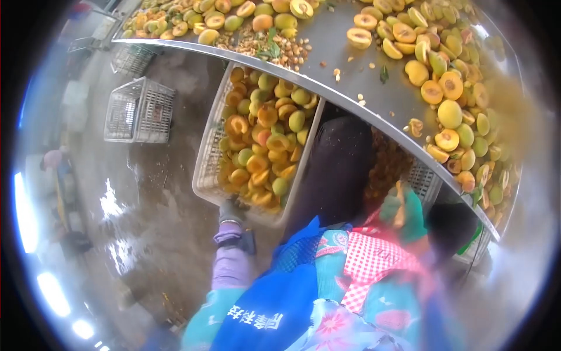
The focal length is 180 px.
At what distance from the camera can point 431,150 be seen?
0.963ft

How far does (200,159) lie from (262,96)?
0.300 metres

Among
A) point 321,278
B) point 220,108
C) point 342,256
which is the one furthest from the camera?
point 220,108

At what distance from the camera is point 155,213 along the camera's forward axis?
3.336 feet

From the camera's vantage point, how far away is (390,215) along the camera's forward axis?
32.1 cm

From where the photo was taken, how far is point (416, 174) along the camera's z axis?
2.028 feet

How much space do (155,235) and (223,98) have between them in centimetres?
120.3

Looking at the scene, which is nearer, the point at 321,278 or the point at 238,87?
the point at 321,278

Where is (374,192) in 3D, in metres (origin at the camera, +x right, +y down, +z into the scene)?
(0.357, 0.076, 0.683)

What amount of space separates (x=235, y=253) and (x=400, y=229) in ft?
1.282

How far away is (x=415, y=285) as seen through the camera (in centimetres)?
16.8

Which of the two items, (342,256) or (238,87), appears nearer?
(342,256)

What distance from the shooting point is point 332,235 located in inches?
11.11

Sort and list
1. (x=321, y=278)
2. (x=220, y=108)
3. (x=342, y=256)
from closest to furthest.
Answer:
1. (x=321, y=278)
2. (x=342, y=256)
3. (x=220, y=108)

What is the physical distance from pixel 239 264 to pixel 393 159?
0.703 m

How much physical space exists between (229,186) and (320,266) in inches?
21.36

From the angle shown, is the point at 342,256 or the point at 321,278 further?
the point at 342,256

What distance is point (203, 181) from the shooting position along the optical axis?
0.628m

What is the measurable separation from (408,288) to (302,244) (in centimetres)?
18.6

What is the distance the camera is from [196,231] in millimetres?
940

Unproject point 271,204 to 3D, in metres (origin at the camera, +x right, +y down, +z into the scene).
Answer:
(-0.058, 0.103, 0.598)

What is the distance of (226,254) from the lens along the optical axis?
1.343ft

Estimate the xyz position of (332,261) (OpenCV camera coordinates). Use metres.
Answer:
(0.062, 0.125, 0.229)
